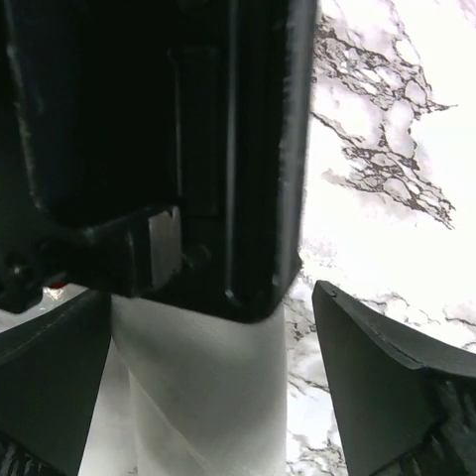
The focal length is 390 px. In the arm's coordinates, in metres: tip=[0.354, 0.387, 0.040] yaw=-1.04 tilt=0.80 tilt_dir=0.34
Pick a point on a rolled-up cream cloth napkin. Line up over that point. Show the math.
Rolled-up cream cloth napkin: pixel (207, 376)
Spot straight below the gripper: (205, 281)
Error right in the image ~ -0.003 m
Error up in the image ~ -0.032 m
Image right, in the arm's axes = (cos(yaw), sin(yaw)) = (cos(-1.04), sin(-1.04)) = (0.506, -0.862)
Image up, in the arm's axes = (-sin(yaw), cos(yaw)) = (0.862, 0.506)
Move = error right * image right + error up * image up = -0.003 * (0.506, -0.862) + (-0.032) * (0.862, 0.506) = (-0.029, -0.014) m
Target = tip + move = (0.354, 0.387) + (-0.029, -0.014) = (0.325, 0.373) m
Length of the move = sqrt((-0.029)**2 + (-0.014)**2) = 0.032 m
Lined up already (within 0.02 m)? 0.032 >= 0.02, so no
